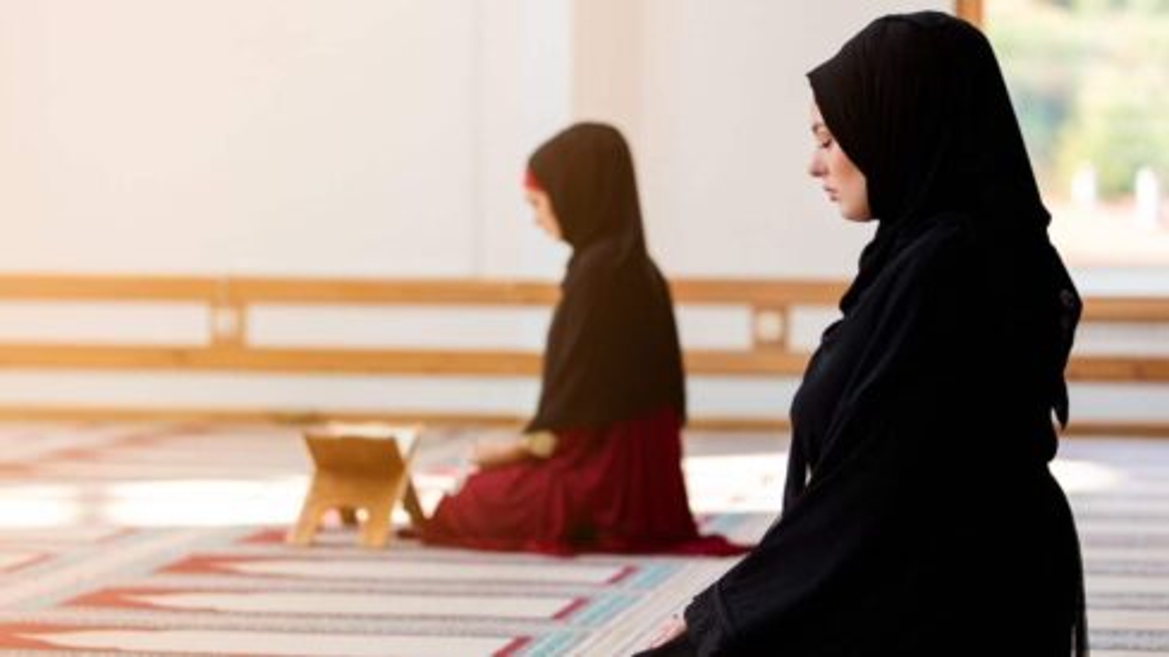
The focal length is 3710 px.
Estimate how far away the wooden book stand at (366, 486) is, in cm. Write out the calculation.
Edge pixels: (296, 520), (424, 520)
Real span ≈ 30.3 cm
Span in the image = 424 − 296 = 128 px
Depth = focal length × real span ÷ span in the image = 3710 × 30.3 ÷ 128 = 878.2 cm
